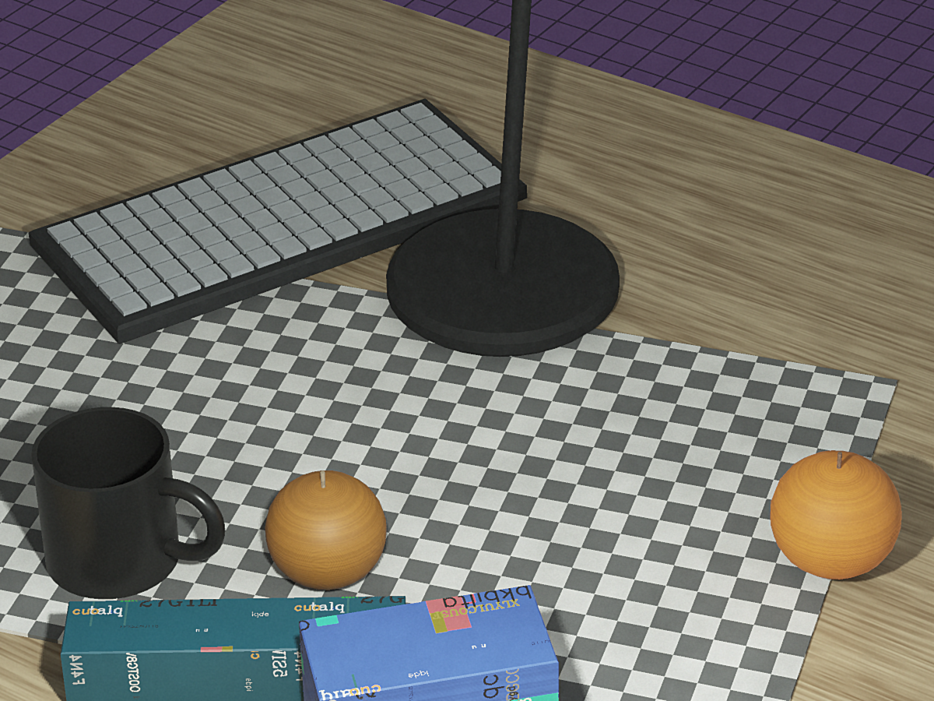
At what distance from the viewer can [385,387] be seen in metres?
1.852

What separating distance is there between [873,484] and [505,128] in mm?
357

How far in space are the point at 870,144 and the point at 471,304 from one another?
1626 mm

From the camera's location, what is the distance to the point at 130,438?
172.0cm

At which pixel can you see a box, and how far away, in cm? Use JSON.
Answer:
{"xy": [194, 647], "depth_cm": 160.8}

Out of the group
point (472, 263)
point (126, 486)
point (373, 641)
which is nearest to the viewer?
point (373, 641)

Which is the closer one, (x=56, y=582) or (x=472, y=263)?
(x=56, y=582)

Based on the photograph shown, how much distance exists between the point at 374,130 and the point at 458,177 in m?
0.080

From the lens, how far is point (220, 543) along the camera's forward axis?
1.682m

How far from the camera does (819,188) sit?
2025 mm

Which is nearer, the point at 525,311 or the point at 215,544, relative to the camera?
the point at 215,544

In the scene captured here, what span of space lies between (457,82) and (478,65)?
0.027 m

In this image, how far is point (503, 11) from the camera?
3693mm

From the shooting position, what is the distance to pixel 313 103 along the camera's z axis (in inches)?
83.57

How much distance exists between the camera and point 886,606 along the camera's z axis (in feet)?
5.530

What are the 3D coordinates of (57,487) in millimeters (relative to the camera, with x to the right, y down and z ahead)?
(-224, 75, 1658)

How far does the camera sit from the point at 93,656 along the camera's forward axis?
160.7 cm

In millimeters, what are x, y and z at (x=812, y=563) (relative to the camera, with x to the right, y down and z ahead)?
(190, 117, 1673)
